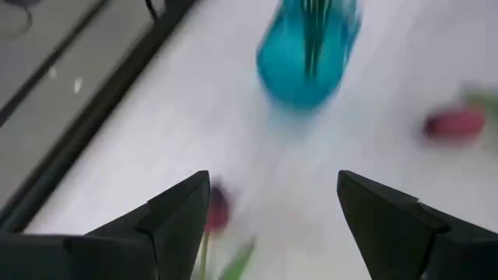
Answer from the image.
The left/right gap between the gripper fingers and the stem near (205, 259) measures 54 mm to the left.
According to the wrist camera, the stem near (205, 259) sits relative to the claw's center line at 129 mm down.
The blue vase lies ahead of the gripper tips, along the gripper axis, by 89 mm.
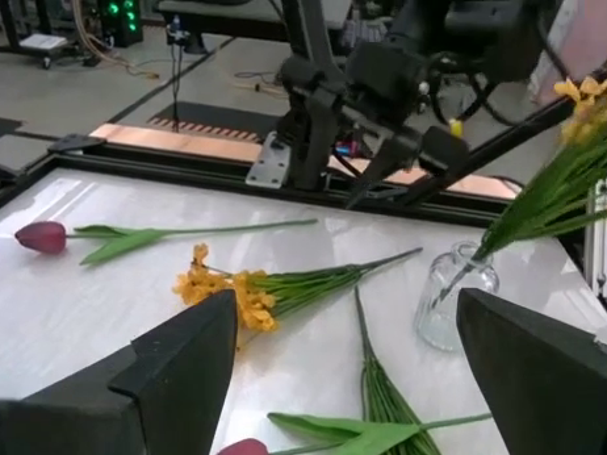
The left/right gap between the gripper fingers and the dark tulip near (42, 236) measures 292 mm to the left.
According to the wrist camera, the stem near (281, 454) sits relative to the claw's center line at 191 mm down.
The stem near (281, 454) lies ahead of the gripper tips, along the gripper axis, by 136 mm.
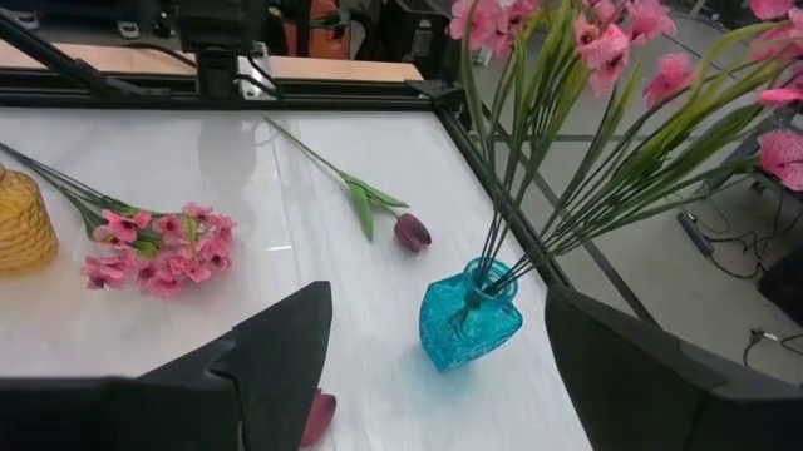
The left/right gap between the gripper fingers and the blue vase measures 46 mm to the right.
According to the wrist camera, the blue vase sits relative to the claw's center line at 140 mm down.
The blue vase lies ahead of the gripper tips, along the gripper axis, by 199 mm.
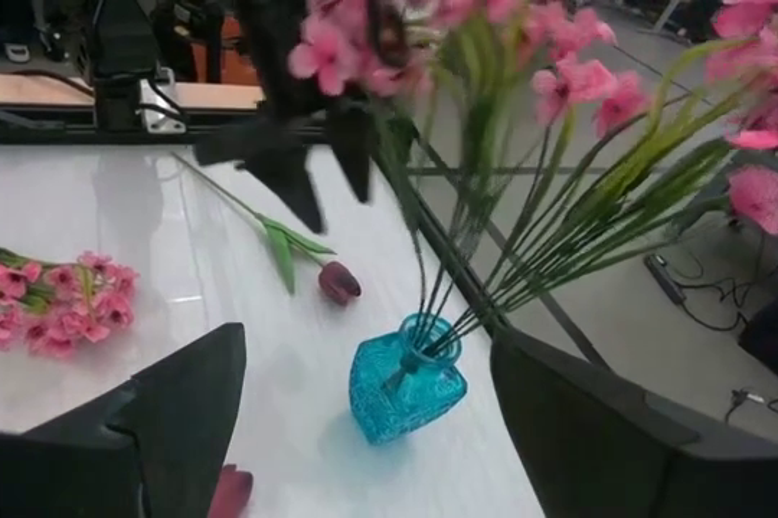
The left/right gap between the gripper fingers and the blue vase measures 48 mm to the right.
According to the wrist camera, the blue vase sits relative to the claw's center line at 153 mm down.
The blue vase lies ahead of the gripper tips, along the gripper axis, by 195 mm.
